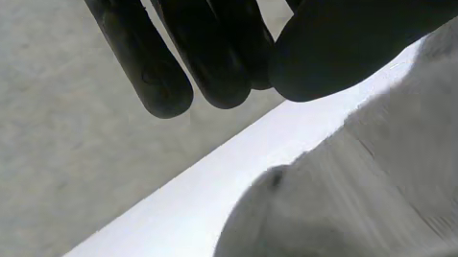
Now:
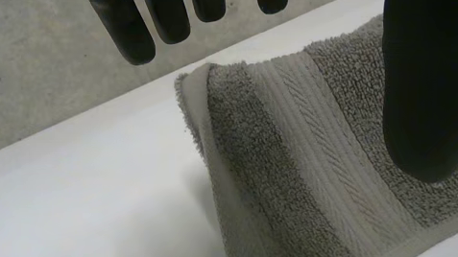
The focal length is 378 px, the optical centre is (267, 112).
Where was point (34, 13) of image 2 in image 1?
[86, 118]
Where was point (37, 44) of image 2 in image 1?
[92, 146]
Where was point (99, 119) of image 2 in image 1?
[158, 208]
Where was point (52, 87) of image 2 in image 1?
[108, 184]
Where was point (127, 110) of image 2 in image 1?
[183, 196]
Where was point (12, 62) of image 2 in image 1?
[72, 167]
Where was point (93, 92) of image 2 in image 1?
[146, 181]
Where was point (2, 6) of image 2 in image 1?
[58, 117]
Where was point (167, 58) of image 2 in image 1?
[208, 136]
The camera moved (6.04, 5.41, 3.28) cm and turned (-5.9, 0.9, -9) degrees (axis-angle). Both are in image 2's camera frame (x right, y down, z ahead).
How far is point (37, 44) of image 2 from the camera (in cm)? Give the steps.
In image 1: (92, 146)
Lens distortion: small
With the camera's turn undone = (92, 146) rotated by (5.9, -0.9, 9) degrees = (85, 79)
Parallax in x = 85 - 37 = 48 px
Pixels from centre = 85 - 267 = -182 px
Depth = (focal length * move right - pixels from centre * move ahead) / parallax = (378 * 6.04 - (-182) * 3.28) / 48 = (2283.12 - (-596.96)) / 48 = 2880.08 / 48 = 60.0 cm
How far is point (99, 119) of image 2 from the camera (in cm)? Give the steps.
In image 1: (158, 208)
Lens distortion: small
With the camera's turn undone = (158, 208) rotated by (5.9, -0.9, 9) degrees = (143, 150)
Parallax in x = 143 - 99 = 44 px
Pixels from centre = 143 - 267 = -124 px
Depth = (focal length * move right - pixels from centre * move ahead) / parallax = (378 * 6.04 - (-124) * 3.28) / 44 = (2283.12 - (-406.72)) / 44 = 2689.84 / 44 = 61.1 cm
